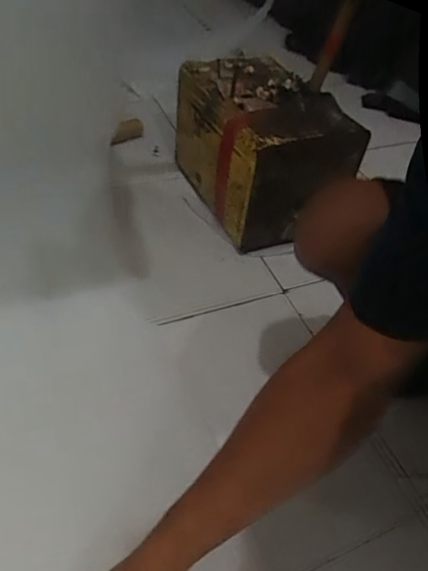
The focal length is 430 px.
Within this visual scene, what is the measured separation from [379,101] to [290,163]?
87.6 centimetres

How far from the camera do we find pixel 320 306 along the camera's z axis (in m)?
0.78

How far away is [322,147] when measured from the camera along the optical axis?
2.516 ft

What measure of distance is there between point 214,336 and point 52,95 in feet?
1.60

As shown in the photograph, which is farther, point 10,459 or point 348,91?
point 348,91

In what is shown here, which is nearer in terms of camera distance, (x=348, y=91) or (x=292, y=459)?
(x=292, y=459)

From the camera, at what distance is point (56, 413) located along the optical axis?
0.75 meters

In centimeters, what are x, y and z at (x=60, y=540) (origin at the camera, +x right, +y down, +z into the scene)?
(-25.5, 42.3, 72.3)

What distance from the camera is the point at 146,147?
1.21 meters

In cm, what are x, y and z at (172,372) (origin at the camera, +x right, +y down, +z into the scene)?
(-7.3, 15.2, 75.8)

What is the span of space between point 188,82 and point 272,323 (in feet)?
1.72

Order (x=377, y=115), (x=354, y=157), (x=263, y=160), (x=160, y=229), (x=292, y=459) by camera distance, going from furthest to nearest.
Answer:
(x=377, y=115) → (x=160, y=229) → (x=354, y=157) → (x=263, y=160) → (x=292, y=459)

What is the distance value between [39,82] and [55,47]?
0.06 metres

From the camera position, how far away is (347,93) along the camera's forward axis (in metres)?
1.48

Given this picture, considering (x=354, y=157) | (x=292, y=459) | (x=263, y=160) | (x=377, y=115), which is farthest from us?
(x=377, y=115)

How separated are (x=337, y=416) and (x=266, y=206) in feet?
1.71

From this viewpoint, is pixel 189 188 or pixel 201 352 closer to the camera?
pixel 201 352

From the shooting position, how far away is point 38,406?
0.75 m

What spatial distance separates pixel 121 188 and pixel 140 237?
189 mm

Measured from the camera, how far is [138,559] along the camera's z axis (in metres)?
0.36

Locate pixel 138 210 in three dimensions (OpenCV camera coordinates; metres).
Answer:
(-0.162, -0.160, 0.933)

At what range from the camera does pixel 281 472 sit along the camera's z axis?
13.95 inches

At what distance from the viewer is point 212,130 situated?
82.9cm
